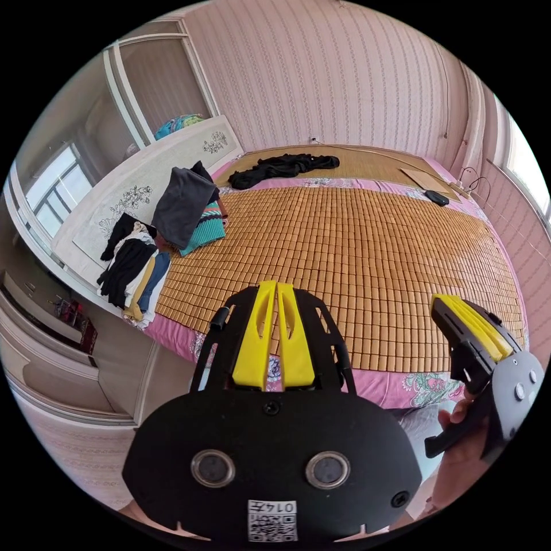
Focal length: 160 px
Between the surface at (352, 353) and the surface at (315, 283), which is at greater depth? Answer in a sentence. When the surface at (352, 353) and the surface at (315, 283) are compared by camera distance, the farther is the surface at (315, 283).
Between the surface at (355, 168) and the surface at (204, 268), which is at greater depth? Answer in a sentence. When the surface at (355, 168) and the surface at (204, 268) are compared by camera distance, the farther is the surface at (355, 168).
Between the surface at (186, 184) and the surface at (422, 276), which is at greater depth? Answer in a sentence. When the surface at (186, 184) and the surface at (422, 276) are compared by camera distance, the farther is the surface at (186, 184).
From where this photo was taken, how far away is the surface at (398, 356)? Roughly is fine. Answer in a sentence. The camera is separated from the surface at (398, 356) by 346 millimeters.
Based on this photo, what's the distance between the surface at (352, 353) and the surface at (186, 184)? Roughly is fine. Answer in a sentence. The real-world distance between the surface at (352, 353) and the surface at (186, 184) is approximately 900 millimeters.
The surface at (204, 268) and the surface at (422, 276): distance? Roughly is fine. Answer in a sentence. The distance of the surface at (204, 268) from the surface at (422, 276) is about 881 millimeters.
